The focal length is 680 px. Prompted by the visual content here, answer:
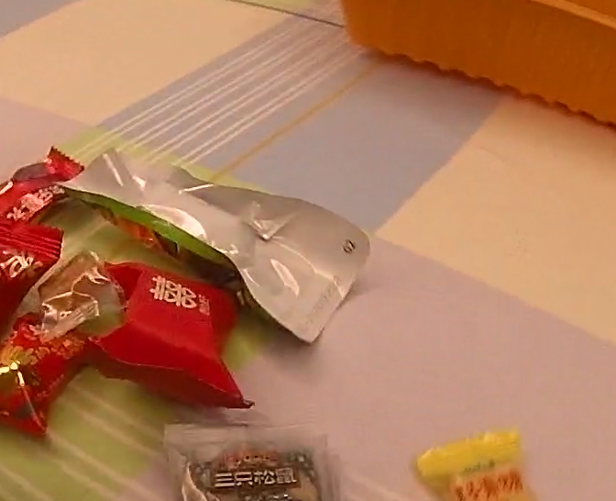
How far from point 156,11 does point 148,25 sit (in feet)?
0.075

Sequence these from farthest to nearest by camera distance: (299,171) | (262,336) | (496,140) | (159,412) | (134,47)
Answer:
(134,47) > (496,140) > (299,171) > (262,336) > (159,412)

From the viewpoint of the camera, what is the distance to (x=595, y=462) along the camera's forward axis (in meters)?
0.195

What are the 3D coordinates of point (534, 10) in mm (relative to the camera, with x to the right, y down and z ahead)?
(111, -123, 314)

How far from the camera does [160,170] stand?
0.251 meters

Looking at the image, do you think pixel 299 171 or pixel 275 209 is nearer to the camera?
pixel 275 209

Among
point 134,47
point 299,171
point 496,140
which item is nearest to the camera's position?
point 299,171

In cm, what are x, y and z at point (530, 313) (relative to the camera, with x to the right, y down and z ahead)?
(8.1, 2.1, 24.2)

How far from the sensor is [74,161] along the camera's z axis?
27.2cm

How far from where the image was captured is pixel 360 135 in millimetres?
325

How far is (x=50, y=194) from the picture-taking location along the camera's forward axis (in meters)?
0.256

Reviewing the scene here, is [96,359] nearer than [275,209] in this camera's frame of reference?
Yes

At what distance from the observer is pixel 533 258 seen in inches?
10.50

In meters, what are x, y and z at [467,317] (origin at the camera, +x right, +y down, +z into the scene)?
(0.057, 0.022, 0.238)

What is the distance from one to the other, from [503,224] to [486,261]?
2.7cm

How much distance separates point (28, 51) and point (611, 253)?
0.343 m

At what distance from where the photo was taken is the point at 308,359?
8.62 inches

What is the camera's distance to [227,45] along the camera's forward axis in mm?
396

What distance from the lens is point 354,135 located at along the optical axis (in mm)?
324

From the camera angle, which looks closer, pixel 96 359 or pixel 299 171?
pixel 96 359

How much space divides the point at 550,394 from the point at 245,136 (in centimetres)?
18.0

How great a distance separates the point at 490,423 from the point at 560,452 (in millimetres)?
24

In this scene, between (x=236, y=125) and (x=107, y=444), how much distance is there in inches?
7.19
